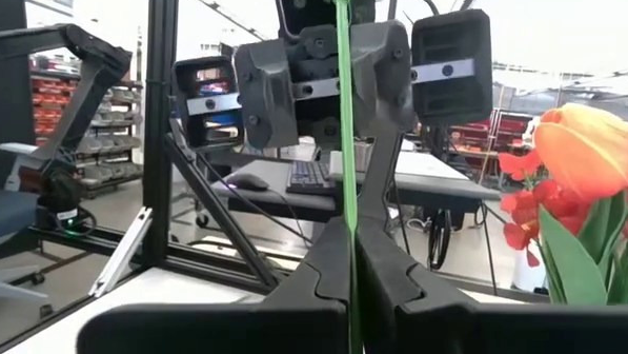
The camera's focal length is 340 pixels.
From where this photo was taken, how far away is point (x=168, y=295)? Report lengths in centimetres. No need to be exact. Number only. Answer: 51
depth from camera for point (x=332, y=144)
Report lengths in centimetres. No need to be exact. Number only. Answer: 21
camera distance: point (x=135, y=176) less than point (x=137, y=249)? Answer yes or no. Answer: No.
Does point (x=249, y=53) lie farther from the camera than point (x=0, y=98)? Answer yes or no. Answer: No.
